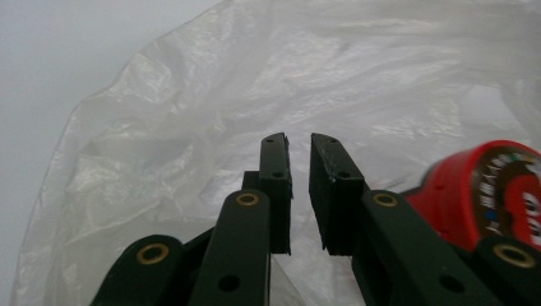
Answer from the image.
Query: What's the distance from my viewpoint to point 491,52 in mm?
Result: 266 millimetres
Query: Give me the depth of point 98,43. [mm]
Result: 159 millimetres
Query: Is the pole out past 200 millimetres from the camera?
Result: I can't spot any pole.
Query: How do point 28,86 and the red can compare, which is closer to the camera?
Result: The red can
